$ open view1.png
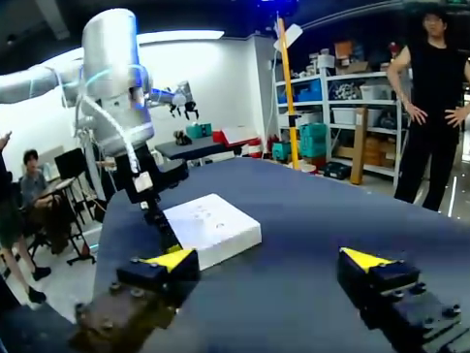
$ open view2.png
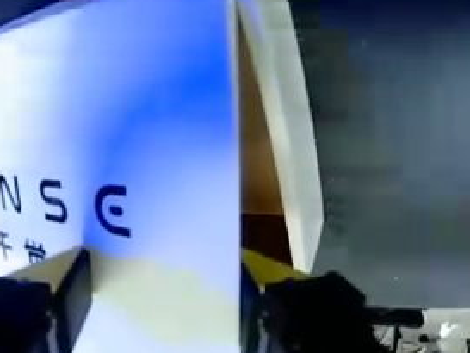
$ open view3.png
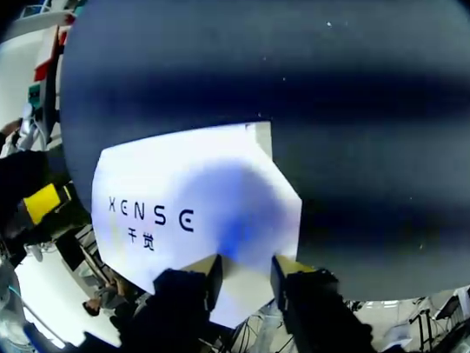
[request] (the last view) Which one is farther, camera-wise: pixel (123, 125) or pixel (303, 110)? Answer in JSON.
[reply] {"value": "pixel (123, 125)"}
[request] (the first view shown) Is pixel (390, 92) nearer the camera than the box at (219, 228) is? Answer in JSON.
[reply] {"value": false}
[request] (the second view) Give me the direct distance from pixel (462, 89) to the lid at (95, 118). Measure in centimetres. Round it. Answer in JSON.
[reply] {"value_cm": 13}
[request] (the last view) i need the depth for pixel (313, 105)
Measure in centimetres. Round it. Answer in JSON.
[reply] {"value_cm": 12}
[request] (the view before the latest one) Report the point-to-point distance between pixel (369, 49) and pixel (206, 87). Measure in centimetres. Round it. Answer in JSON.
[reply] {"value_cm": 7}
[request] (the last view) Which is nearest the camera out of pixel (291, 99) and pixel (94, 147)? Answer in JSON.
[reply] {"value": "pixel (291, 99)"}
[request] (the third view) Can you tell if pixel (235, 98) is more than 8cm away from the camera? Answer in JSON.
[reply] {"value": true}
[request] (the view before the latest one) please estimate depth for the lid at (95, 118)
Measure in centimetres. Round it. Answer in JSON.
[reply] {"value_cm": 10}
